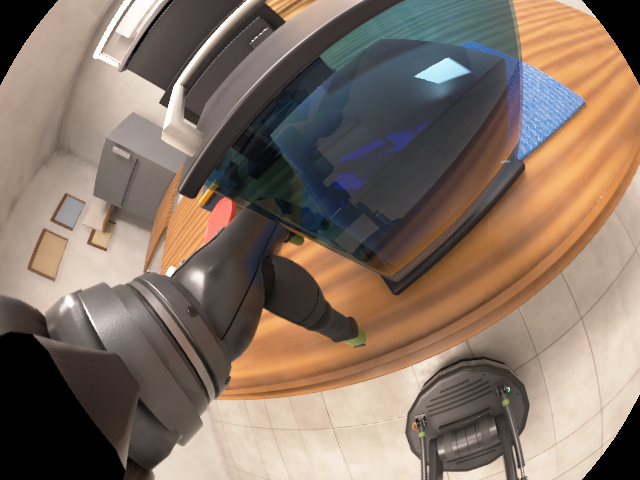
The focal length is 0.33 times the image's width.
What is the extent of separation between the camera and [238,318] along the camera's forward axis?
0.234 feet

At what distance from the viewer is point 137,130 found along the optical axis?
150.8cm

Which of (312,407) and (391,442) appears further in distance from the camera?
(312,407)

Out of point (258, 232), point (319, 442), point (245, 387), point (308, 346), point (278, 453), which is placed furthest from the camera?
point (278, 453)

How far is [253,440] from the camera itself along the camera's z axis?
48.69 inches

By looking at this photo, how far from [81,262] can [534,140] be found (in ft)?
10.55

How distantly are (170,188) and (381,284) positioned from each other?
2.19 metres

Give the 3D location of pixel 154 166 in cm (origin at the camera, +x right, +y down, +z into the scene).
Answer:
(-167.8, -74.5, 162.6)

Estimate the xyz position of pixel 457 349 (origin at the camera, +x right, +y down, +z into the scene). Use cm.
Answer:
(65.1, 51.8, 77.4)

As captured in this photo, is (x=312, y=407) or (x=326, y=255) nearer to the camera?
(x=326, y=255)

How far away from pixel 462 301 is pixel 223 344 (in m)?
0.23

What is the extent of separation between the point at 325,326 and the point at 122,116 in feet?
10.93

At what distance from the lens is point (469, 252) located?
0.20 meters

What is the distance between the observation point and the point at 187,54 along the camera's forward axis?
262mm

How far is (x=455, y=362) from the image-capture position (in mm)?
686

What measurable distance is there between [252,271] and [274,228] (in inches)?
1.43

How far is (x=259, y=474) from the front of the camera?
104.9 centimetres

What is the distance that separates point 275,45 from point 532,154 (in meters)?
0.32

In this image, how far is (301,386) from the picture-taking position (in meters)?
0.26

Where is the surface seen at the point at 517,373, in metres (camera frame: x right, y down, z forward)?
(0.901, 0.609, 0.535)

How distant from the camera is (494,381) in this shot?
0.46 meters

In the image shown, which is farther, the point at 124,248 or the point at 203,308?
the point at 124,248

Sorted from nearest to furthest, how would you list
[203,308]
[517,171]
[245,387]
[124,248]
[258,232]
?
1. [203,308]
2. [258,232]
3. [517,171]
4. [245,387]
5. [124,248]
